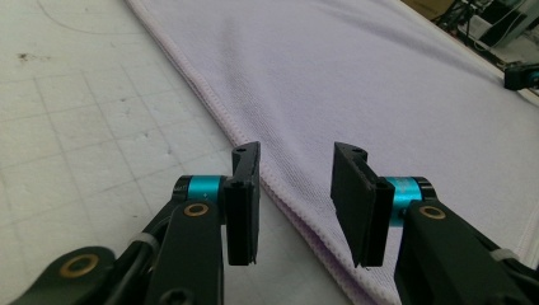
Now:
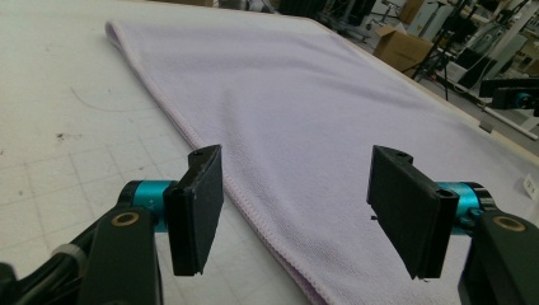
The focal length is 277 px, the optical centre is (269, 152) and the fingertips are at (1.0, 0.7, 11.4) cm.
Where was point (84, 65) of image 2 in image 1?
out of view
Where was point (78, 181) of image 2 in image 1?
[44, 109]
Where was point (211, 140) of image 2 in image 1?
[207, 71]
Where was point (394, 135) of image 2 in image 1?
[417, 82]
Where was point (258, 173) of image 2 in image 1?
[262, 111]
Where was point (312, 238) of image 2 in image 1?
[321, 186]
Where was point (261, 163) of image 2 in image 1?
[265, 100]
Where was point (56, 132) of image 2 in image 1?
[18, 52]
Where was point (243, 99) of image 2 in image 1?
[247, 29]
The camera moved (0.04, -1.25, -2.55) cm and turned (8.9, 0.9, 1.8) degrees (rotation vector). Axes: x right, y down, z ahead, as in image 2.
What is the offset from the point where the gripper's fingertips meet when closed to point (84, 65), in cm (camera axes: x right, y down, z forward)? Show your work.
In image 1: out of view, so can't triangulate
Estimated depth: about 22.5 cm
Right of the camera: about -15.2 cm
Down from the camera: about -7.2 cm
Offset = (right, down, depth) - fingertips = (-15.2, -7.2, 22.5) - (1.0, 0.7, 11.4) = (-16.2, -7.9, 11.1) cm
Between the fingers? no
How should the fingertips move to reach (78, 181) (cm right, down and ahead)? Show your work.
In image 1: (44, 109)
Lens distortion: small
Corrected for the turn = (44, 109) rotated by (-8.9, -0.9, -1.8) degrees = (38, 159)
Shift in x = 38 - 78 = -40 px
Pixels from centre = 38 - 269 = -231 px
Depth = (focal length * move right - pixels from centre * move ahead) / shift = (277 * 0.04 - (-231) * (-2.55)) / (-40) = (11.08 - 589.05) / (-40) = -577.97 / (-40) = 14.4 cm
Right of the camera: about -10.1 cm
Down from the camera: about 1.5 cm
Offset = (right, down, depth) - fingertips = (-10.1, 1.5, 14.4) - (1.0, 0.7, 11.4) = (-11.1, 0.8, 3.0) cm
Between the fingers? no
